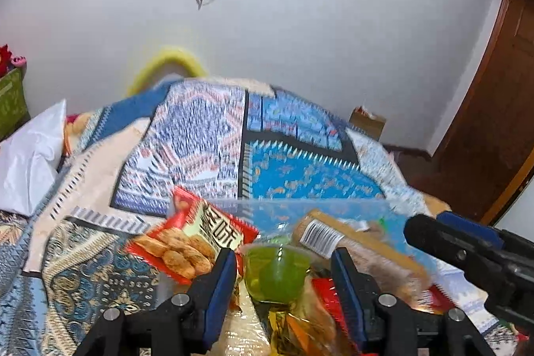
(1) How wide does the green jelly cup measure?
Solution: Roughly 4.6 centimetres.
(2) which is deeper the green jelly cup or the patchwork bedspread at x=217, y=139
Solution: The patchwork bedspread is the farther one.
